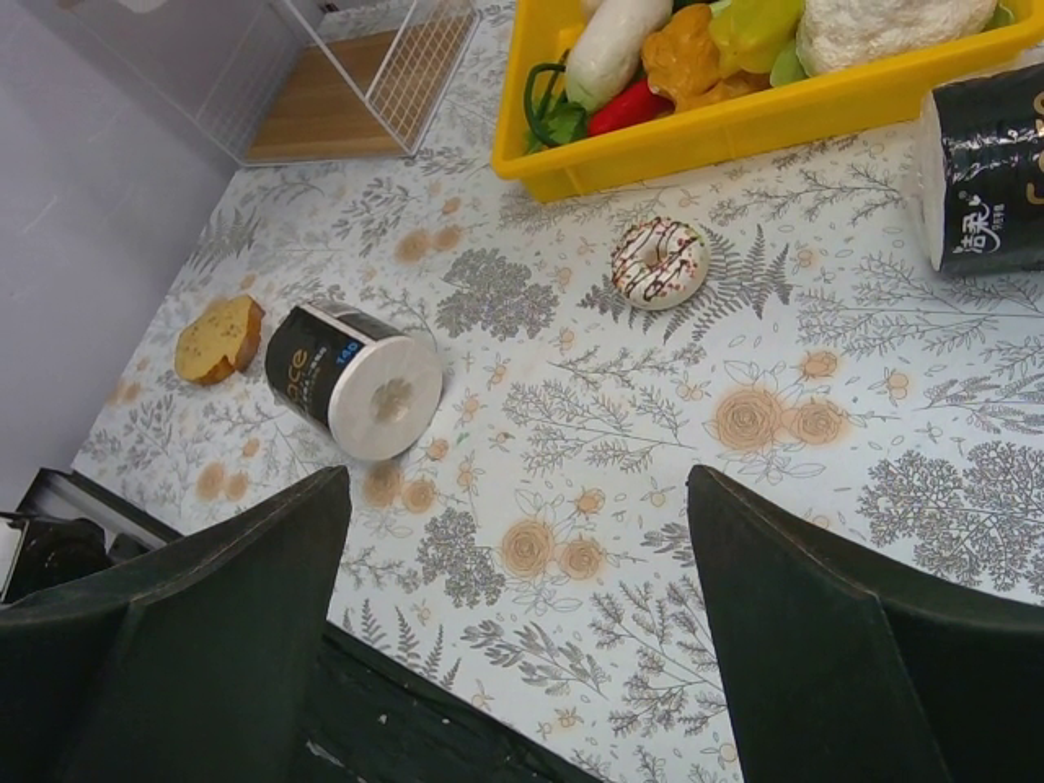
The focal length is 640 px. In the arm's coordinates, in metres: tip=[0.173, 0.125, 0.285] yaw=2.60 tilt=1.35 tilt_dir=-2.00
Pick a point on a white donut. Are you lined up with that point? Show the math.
White donut: at (661, 260)
Spot straight below the gripper: (736, 617)
Offset right in the image ≈ -0.014 m
Offset up in the image ≈ 0.239 m
Image right, in the arm's axes = (cos(yaw), sin(yaw)) = (cos(2.60), sin(2.60)) = (-0.857, 0.516)
Image up, in the arm's axes = (-sin(yaw), cos(yaw)) = (-0.516, -0.857)
Move = offset right × image right + offset up × image up = -0.014 × (-0.857, 0.516) + 0.239 × (-0.516, -0.857) = (-0.111, -0.212) m
New position = tip + move = (0.173, 0.125) + (-0.111, -0.212) = (0.062, -0.087) m
Length of the move = √((-0.111)² + (-0.212)²) = 0.239 m
Lined up (within 0.02 m)? 0.239 ≥ 0.02, so no
